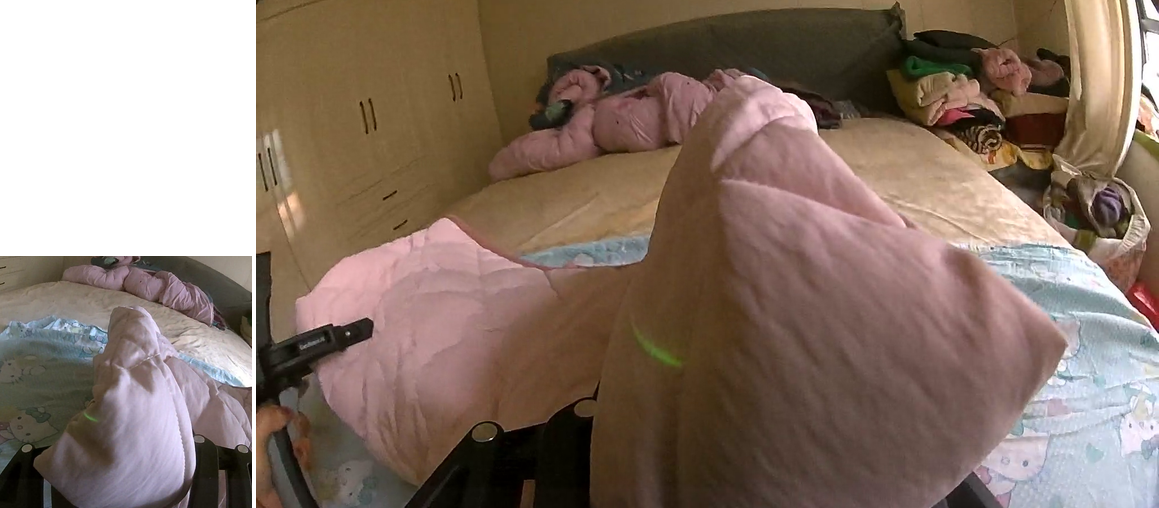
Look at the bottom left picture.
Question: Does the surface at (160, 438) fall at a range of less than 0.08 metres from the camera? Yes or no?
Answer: yes

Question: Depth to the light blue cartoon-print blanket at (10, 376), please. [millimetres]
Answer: 249

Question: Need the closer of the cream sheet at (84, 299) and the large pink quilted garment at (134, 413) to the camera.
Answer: large pink quilted garment

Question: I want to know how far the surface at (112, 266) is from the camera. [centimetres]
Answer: 105.6

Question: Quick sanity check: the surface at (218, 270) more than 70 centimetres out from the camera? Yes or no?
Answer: yes

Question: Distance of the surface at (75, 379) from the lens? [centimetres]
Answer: 29.3

